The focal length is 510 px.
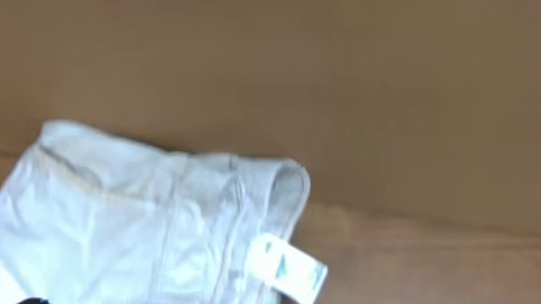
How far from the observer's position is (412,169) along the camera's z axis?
462mm

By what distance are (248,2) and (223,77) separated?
0.278ft

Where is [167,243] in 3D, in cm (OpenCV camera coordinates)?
(-8.8, 7.9, 44.4)

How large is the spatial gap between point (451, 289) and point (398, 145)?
18.6 centimetres

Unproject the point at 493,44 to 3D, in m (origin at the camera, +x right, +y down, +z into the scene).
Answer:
(0.139, -0.067, 0.307)

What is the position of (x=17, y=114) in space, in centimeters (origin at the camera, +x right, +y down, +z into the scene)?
(-23.9, -3.6, 49.6)

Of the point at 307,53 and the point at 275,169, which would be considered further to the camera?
the point at 275,169

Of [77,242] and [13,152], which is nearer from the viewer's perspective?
[77,242]

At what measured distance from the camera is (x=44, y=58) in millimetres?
407

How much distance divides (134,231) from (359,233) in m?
0.236

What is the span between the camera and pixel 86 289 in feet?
1.348

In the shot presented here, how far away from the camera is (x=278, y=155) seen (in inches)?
18.94

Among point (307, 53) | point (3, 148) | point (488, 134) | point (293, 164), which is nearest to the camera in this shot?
point (307, 53)

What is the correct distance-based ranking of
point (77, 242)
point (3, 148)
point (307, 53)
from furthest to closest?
point (3, 148) > point (77, 242) > point (307, 53)

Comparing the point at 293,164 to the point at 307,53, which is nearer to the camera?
the point at 307,53

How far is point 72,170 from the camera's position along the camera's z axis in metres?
0.460

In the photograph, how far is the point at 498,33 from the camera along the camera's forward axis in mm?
299

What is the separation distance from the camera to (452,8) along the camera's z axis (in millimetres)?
288

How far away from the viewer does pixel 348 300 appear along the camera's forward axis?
50.6 cm

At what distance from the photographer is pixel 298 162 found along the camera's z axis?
487 mm

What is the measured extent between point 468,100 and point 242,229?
0.719ft

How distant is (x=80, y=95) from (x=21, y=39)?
71 mm

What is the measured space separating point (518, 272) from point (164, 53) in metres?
0.423
